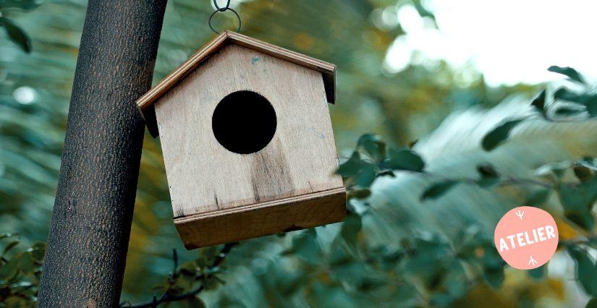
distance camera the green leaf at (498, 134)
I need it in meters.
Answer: 0.889 meters
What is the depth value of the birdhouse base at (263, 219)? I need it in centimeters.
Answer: 96.5 centimeters
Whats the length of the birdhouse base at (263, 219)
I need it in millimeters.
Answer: 161 millimeters
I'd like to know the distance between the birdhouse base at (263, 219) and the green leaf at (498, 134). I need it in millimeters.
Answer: 237 millimeters
